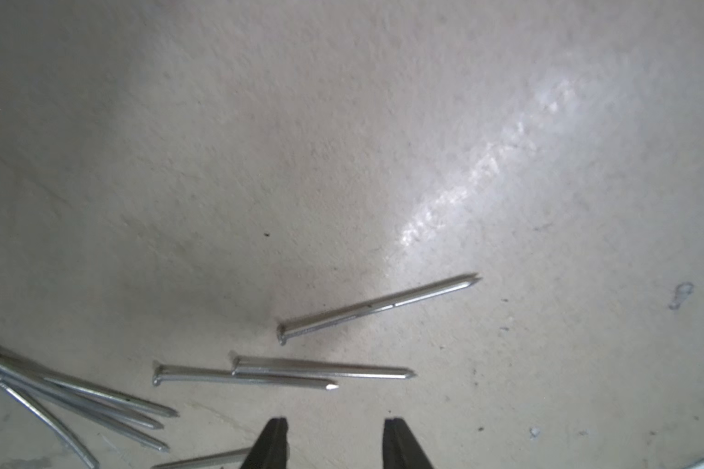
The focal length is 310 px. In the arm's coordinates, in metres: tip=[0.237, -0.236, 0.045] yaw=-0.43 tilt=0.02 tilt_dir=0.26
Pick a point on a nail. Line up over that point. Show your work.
Nail: pixel (305, 325)
Spot straight below the gripper: (342, 357)
Offset right in the image ≈ -0.014 m
Offset up in the image ≈ 0.016 m
Image right, in the arm's axes = (cos(yaw), sin(yaw)) = (cos(-0.43), sin(-0.43)) = (0.909, -0.417)
Image up, in the arm's axes = (-sin(yaw), cos(yaw)) = (0.417, 0.909)
Move = offset right · image right + offset up · image up = -0.014 · (0.909, -0.417) + 0.016 · (0.417, 0.909) = (-0.006, 0.020) m
Target = tip + move = (0.237, -0.236) + (-0.006, 0.020) = (0.231, -0.216) m
Distance to move = √((-0.006)² + 0.020²) = 0.021 m
Lined up before the move (within 0.02 m)? 0.021 ≥ 0.02, so no
